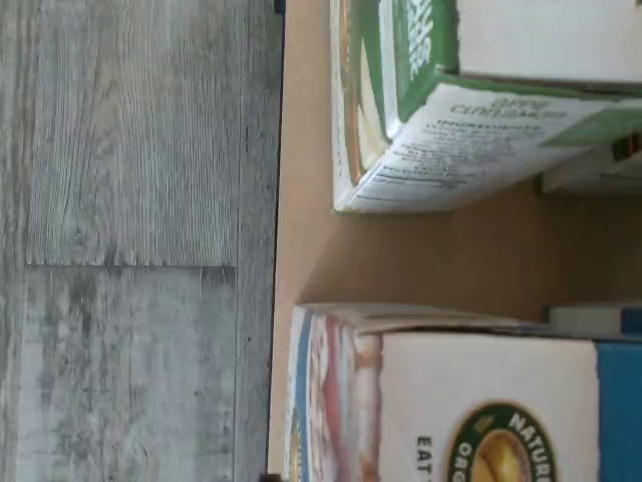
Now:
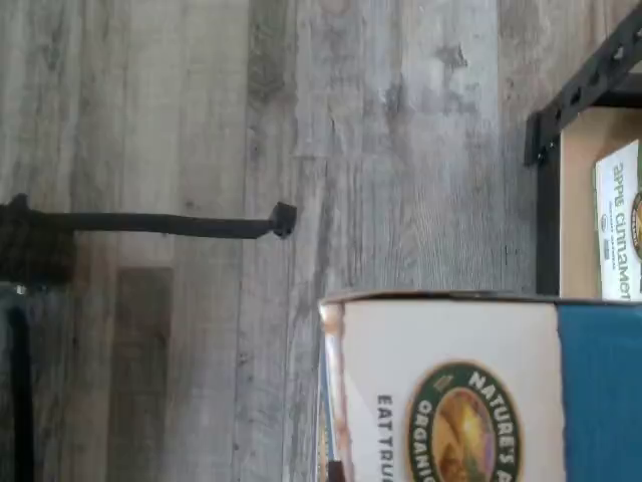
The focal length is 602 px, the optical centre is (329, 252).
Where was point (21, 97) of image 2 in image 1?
out of view
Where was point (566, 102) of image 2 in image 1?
out of view
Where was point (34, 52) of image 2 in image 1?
out of view
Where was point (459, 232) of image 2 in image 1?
[182, 105]
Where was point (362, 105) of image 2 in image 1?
out of view
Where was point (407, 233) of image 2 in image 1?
[104, 104]
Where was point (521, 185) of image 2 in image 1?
[271, 39]
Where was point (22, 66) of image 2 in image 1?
out of view
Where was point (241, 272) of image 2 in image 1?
out of view
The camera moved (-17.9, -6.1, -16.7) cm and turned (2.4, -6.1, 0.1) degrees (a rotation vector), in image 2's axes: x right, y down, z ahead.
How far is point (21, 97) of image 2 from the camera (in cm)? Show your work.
In image 1: out of view, so can't triangulate
Depth ≈ 62.1 cm
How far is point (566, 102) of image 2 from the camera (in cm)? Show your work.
In image 1: out of view, so can't triangulate
Depth ≈ 47.5 cm
